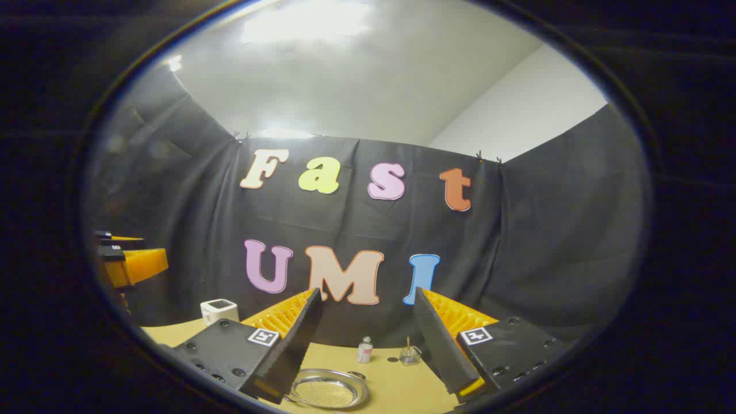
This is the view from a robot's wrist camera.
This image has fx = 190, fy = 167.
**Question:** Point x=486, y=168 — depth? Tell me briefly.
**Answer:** 105.2 centimetres from the camera.

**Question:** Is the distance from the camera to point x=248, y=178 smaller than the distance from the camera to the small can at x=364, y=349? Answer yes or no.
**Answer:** No.

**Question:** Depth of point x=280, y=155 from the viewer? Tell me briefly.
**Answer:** Looks like 99.4 centimetres.

